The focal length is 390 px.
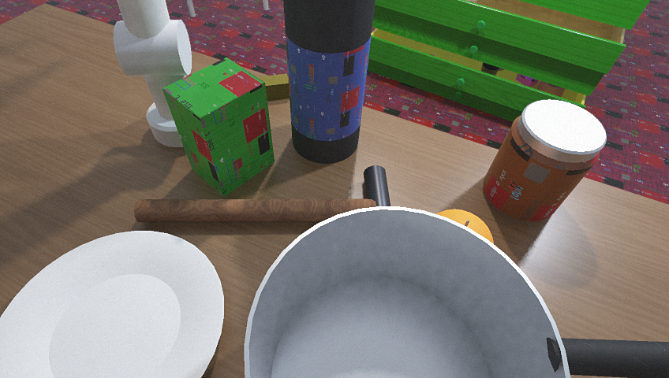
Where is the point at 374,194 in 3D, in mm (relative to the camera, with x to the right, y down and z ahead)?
(44, 6, 429)

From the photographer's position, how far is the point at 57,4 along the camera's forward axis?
6.657 ft

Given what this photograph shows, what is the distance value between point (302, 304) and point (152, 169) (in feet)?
0.841

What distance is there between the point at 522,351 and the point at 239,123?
323mm

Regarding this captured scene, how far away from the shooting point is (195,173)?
18.53 inches

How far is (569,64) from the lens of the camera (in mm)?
1291

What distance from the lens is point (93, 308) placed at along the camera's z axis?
0.358 meters

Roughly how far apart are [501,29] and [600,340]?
4.196ft

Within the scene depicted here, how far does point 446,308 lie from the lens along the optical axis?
371 millimetres

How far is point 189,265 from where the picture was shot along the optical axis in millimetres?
379

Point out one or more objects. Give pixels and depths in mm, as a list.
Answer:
- hammer (263, 206): 413 mm
- box (222, 124): 383 mm
- jar (543, 159): 374 mm

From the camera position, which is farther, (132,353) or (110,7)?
(110,7)

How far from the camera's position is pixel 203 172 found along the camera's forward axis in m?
0.449

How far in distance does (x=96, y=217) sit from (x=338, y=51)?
31.6 cm

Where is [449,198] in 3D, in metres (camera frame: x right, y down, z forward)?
(0.137, 0.011, 0.462)

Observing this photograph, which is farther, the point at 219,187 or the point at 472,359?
the point at 219,187

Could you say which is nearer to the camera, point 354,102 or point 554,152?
point 554,152

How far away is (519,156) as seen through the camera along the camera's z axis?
391 mm
